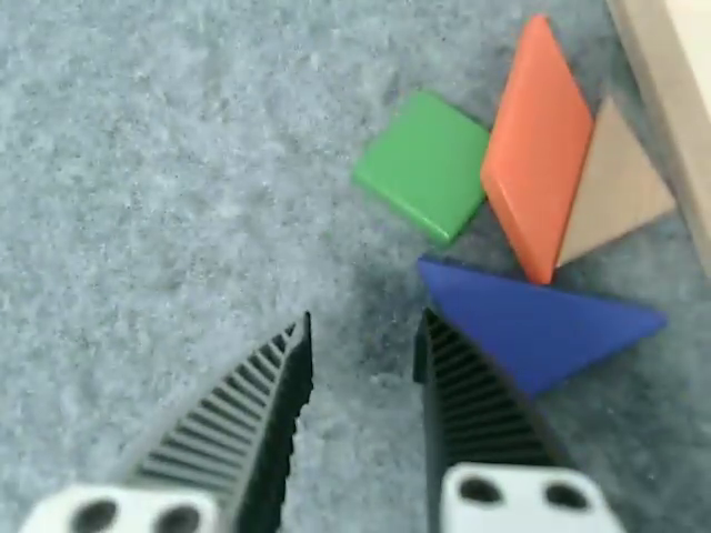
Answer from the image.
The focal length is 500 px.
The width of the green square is 1.3 inches.
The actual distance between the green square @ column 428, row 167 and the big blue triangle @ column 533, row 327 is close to 1.9 inches.
